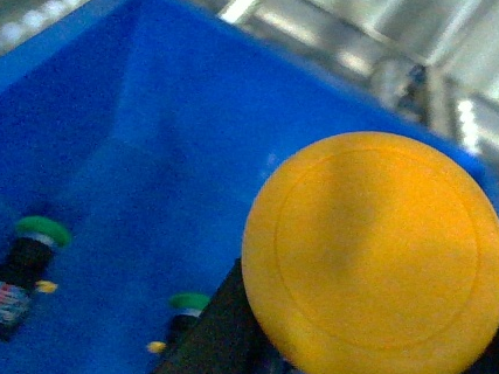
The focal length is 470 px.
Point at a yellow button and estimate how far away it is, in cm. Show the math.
Position in the image: (378, 242)
Endpoints: (255, 204), (498, 326)
Size in pixels = sqrt((498 - 255)^2 + (326 - 204)^2) = 272 px
Actual size ≈ 4.0 cm
Distance from the camera = focal length * actual size / size in pixels = 470 * 4.0 / 272 = 6.9 cm
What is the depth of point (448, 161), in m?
0.075
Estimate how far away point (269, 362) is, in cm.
7.2
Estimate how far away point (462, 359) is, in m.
0.065
